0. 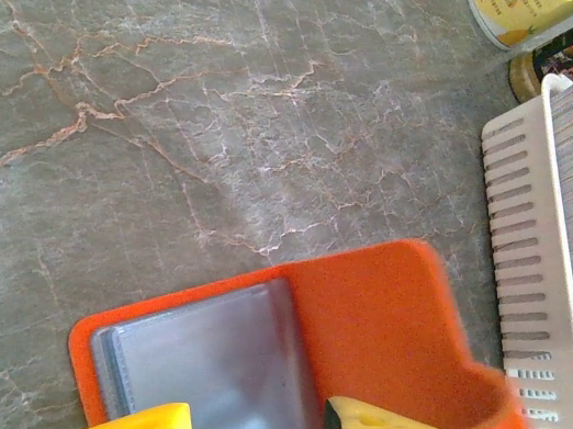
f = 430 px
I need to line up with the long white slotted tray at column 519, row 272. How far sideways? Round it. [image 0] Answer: Right: 14cm
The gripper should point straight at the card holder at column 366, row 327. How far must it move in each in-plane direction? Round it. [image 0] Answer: Right: 3cm / up: 0cm
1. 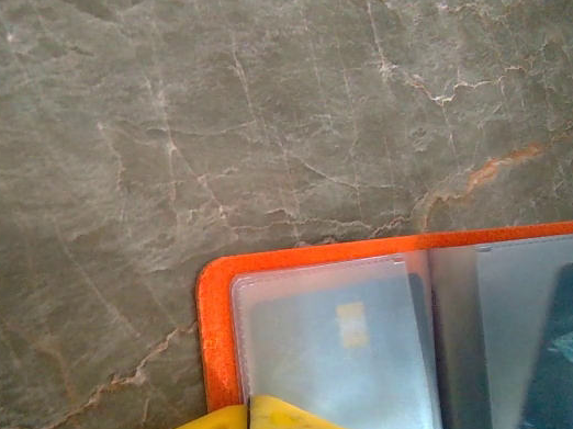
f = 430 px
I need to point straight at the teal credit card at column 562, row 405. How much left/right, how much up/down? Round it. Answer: Right: 7cm / up: 1cm
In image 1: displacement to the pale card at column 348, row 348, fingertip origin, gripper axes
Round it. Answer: Right: 2cm / up: 1cm / forward: 2cm
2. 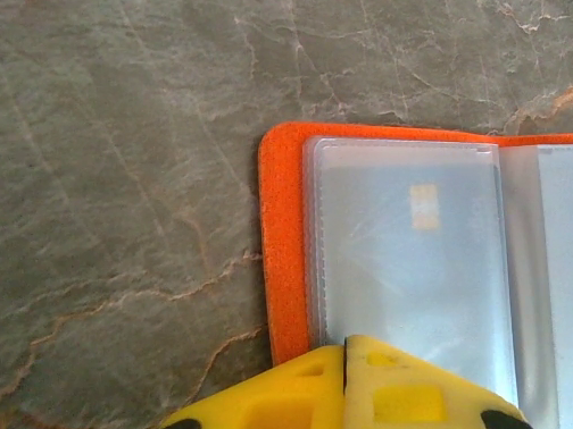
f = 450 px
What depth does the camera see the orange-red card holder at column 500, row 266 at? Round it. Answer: 12cm
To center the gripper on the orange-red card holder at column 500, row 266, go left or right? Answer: Right
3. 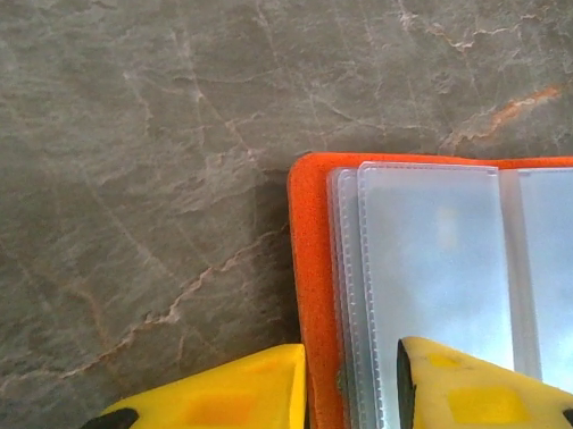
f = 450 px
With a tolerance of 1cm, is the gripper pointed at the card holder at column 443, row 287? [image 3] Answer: Nope
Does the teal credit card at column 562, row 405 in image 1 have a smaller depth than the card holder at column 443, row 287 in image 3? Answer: Yep
